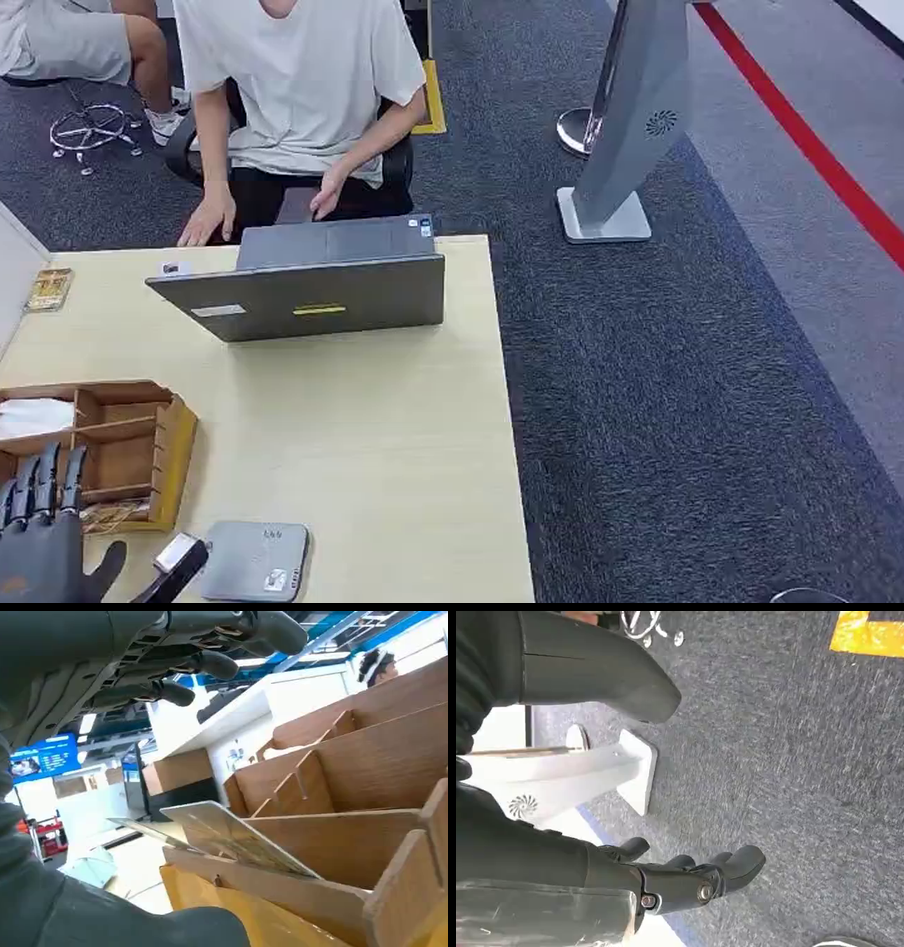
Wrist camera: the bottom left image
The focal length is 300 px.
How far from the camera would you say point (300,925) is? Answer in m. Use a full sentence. In camera coordinates, point (300,925) has a depth of 0.109m.
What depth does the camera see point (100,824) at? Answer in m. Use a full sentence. The range from the camera to point (100,824) is 1.476m.
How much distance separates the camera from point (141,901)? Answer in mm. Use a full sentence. Point (141,901) is at a depth of 330mm.
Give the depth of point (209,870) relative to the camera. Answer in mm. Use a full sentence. Point (209,870) appears at a camera distance of 172mm.
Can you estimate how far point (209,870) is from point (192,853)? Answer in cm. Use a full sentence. The 3D distance between point (192,853) and point (209,870) comes to 2.3cm.
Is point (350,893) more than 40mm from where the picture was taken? yes
